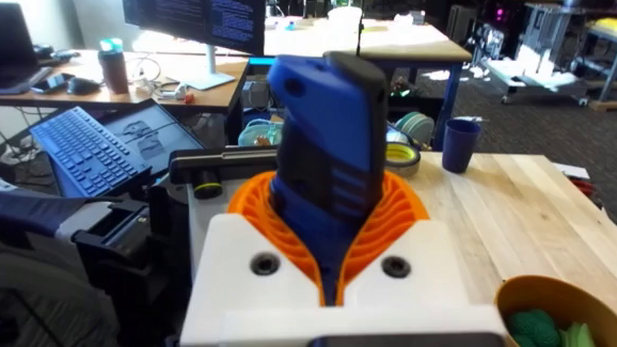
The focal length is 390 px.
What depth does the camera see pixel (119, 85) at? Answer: Approximately 1362 millimetres.
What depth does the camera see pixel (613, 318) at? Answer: Approximately 417 millimetres.
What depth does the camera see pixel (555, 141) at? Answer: Approximately 3109 millimetres.
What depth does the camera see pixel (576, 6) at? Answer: Approximately 3740 millimetres.
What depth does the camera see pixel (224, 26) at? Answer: Approximately 1371 millimetres.
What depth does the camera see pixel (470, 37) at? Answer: Approximately 4733 millimetres.
